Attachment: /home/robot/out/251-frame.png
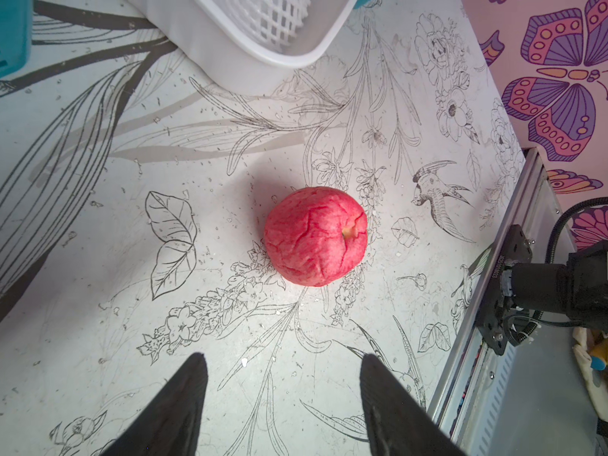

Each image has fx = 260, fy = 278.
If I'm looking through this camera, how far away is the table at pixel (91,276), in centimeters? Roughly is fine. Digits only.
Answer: 14
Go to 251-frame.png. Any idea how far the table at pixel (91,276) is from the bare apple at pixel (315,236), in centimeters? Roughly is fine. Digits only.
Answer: 13
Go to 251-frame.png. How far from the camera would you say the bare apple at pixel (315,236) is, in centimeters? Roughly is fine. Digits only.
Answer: 16
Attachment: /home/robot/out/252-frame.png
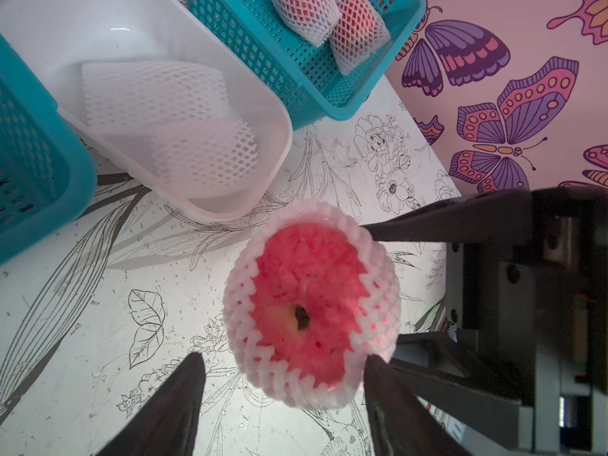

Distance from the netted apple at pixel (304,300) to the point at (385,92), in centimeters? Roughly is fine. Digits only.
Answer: 52
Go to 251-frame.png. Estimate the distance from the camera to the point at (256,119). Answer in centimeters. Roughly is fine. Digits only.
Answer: 21
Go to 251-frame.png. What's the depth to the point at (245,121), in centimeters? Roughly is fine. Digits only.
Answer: 20
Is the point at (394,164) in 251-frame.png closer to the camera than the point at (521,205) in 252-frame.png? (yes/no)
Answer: no
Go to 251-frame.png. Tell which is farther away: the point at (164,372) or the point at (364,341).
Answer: point at (364,341)
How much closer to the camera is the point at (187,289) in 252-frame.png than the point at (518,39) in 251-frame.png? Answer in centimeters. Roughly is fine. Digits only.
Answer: 21
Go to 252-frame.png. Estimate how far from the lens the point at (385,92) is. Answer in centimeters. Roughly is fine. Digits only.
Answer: 51
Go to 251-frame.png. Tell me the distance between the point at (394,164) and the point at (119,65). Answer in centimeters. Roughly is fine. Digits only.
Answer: 27
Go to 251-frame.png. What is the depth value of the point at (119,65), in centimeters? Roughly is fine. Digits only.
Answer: 16
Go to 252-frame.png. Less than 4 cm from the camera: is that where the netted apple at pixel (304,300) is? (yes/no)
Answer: no
